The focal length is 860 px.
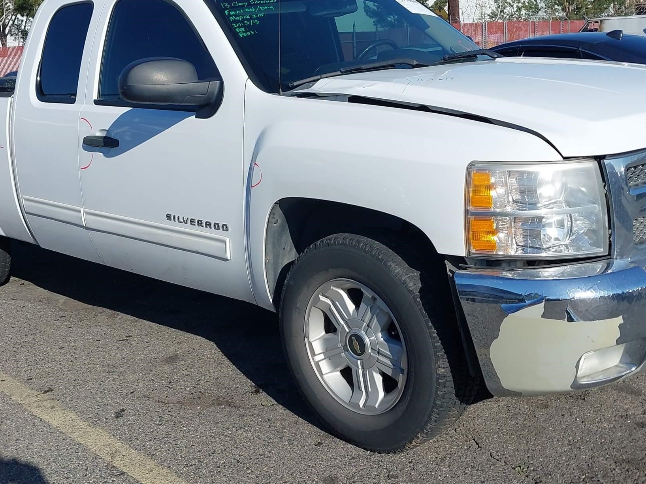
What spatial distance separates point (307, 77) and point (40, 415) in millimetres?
2089

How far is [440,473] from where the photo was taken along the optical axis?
11.4 feet

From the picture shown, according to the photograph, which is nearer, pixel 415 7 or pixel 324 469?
pixel 324 469

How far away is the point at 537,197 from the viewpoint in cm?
295

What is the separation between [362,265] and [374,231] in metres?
0.20

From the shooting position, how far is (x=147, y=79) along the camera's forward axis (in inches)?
147

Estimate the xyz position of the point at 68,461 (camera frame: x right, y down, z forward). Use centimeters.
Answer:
(-110, 95, 373)

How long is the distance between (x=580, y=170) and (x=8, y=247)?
15.3 ft

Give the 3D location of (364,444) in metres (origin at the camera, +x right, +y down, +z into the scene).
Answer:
(0.17, 0.84, 3.59)

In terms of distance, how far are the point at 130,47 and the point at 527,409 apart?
2.72 meters

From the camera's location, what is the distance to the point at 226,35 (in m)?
4.03

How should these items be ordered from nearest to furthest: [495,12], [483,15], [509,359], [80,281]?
[509,359]
[80,281]
[483,15]
[495,12]

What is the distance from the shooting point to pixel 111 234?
460 cm

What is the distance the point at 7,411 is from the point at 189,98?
1.83 metres

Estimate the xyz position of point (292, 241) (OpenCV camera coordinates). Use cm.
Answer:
(-14, 0, 383)

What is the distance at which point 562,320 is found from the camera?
2.92 metres

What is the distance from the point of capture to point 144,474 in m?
3.60

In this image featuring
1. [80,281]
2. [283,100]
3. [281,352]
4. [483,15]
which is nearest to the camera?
[283,100]

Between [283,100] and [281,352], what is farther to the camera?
[281,352]

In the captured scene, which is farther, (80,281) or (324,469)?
(80,281)

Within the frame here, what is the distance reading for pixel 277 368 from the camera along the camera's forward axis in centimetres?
463

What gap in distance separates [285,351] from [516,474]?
43.3 inches

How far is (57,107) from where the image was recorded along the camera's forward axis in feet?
15.9
